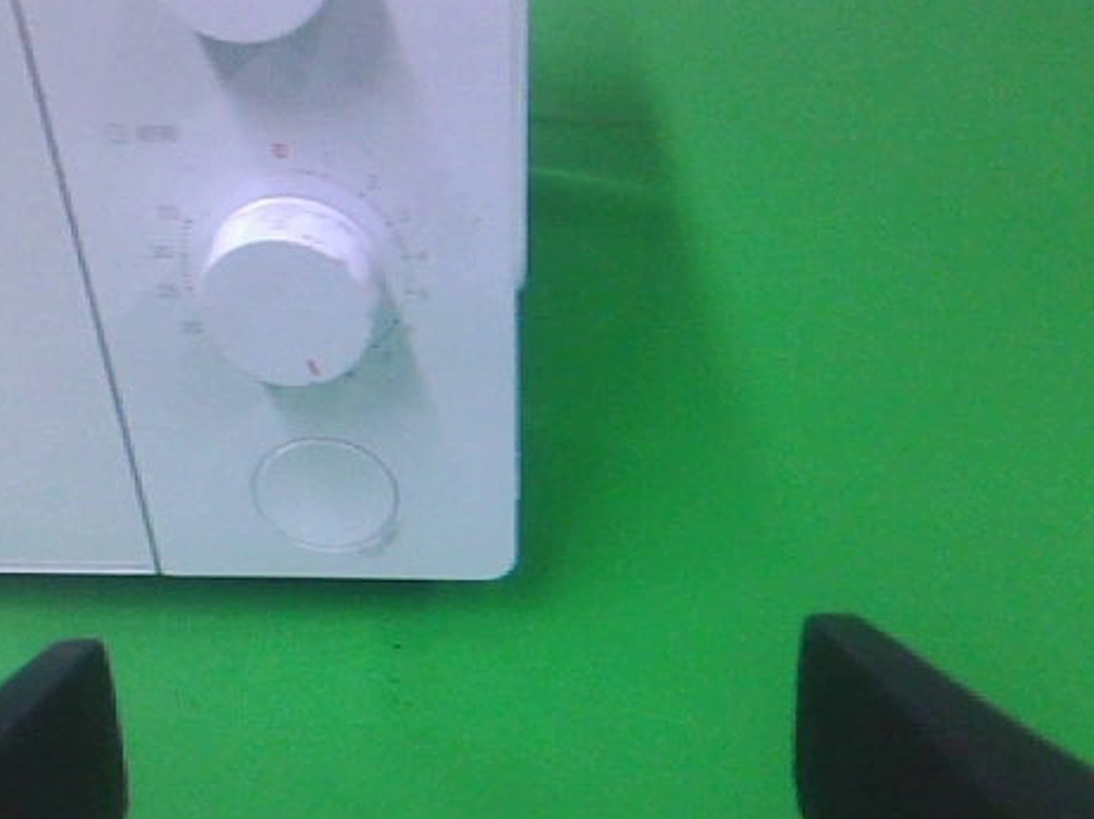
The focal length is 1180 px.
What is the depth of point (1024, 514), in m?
0.366
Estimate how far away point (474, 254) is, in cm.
24.6
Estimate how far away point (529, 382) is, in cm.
40.6
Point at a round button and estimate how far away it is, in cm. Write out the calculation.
Pixel: (325, 491)
Endpoints: (254, 494), (396, 494)
Size in pixels = 396 - 254 = 142 px
Actual size ≈ 3.5 cm
Distance = focal length · actual size / size in pixels = 1180 · 3.5 / 142 = 29.1 cm
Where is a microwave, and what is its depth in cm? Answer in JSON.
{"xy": [103, 192], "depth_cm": 24.4}
